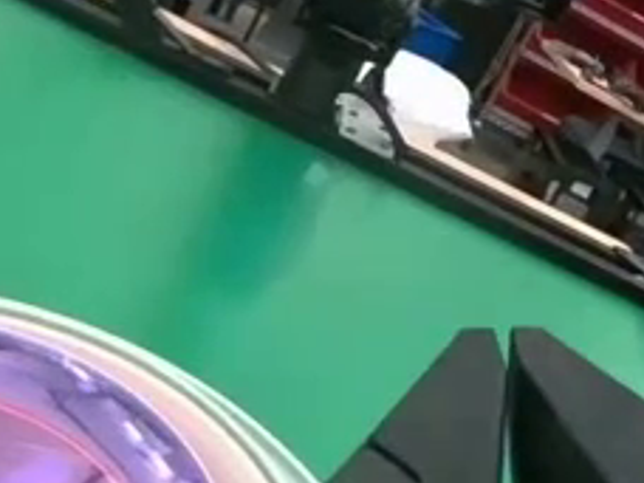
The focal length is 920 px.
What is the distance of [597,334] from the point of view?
0.67 m

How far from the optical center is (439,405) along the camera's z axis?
0.08m

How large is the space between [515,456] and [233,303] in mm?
374

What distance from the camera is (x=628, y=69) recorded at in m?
3.66

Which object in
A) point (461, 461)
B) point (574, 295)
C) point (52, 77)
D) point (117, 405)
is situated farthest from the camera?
point (574, 295)

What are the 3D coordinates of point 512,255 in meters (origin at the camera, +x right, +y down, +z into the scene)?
(0.156, 0.011, 0.735)

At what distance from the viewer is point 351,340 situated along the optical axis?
49.0 cm

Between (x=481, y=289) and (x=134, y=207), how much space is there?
26.0 centimetres

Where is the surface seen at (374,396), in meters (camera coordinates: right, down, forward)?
(0.027, 0.076, 0.452)

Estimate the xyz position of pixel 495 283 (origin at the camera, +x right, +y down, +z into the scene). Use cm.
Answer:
(12.9, 3.1, 66.7)

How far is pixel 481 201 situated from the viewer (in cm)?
78.8

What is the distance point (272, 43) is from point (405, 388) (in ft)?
1.22

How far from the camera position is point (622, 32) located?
11.850ft

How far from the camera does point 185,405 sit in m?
0.34

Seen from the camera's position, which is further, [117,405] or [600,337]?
[600,337]

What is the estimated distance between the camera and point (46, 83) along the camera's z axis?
0.60 meters

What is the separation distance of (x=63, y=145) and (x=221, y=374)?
0.635 ft

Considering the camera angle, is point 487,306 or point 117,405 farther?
point 487,306

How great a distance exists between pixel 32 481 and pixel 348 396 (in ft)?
0.64

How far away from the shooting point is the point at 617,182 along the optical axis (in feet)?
9.87

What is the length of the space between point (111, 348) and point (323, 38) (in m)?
0.42

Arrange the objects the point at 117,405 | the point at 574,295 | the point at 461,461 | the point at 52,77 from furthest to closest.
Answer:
the point at 574,295, the point at 52,77, the point at 117,405, the point at 461,461

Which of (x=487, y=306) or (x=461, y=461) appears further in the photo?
(x=487, y=306)
